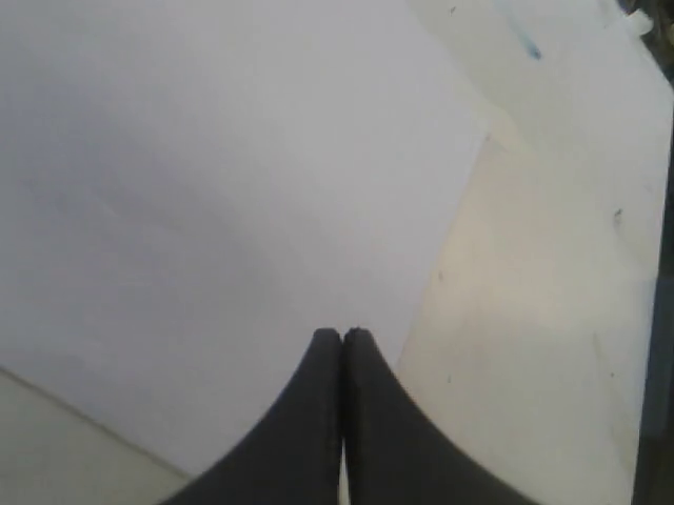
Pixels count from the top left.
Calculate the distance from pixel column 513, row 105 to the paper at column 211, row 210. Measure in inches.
about 8.0 in
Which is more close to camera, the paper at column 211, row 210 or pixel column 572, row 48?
the paper at column 211, row 210
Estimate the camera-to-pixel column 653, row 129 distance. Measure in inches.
about 15.8 in
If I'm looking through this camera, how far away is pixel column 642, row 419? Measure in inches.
about 10.5 in
